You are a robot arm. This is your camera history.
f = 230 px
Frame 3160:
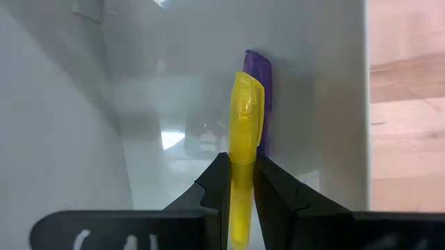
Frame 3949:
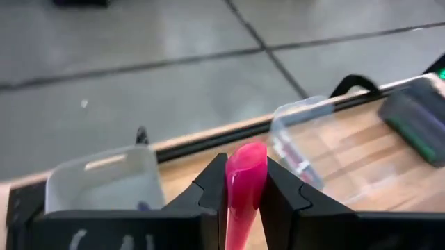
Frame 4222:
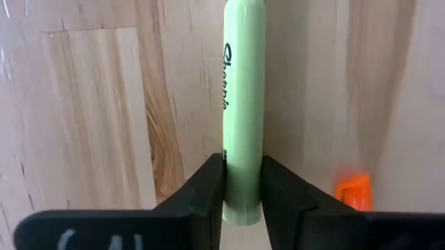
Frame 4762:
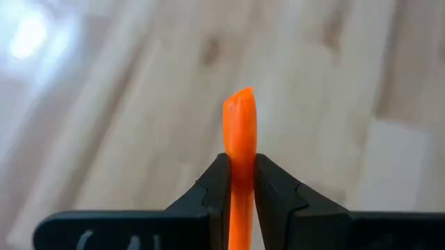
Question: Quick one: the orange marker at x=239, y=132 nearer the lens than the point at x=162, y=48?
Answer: yes

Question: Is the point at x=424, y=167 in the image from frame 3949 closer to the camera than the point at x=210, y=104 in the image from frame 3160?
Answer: no

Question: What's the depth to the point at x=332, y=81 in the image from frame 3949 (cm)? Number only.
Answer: 206.9

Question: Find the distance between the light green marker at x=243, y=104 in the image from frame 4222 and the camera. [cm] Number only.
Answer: 7.9

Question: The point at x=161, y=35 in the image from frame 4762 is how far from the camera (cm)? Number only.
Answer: 22.0

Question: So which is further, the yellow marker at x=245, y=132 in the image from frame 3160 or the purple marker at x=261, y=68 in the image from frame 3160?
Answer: purple marker

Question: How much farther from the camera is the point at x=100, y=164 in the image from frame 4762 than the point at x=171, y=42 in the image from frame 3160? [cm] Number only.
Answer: 6.1

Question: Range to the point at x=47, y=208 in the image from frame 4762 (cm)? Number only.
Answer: 19.0

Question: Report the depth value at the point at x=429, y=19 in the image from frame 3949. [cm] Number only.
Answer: 316.7

